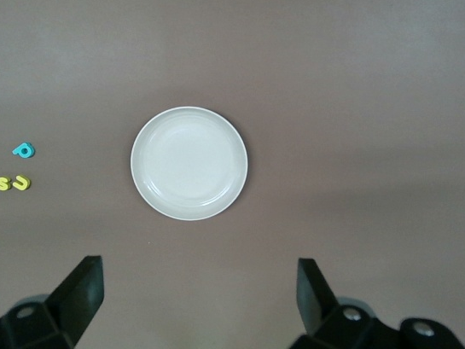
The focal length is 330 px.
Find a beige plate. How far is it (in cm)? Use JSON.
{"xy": [189, 164], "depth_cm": 57.8}
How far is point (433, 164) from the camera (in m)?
0.575
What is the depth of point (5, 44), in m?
0.556
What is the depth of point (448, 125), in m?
0.563
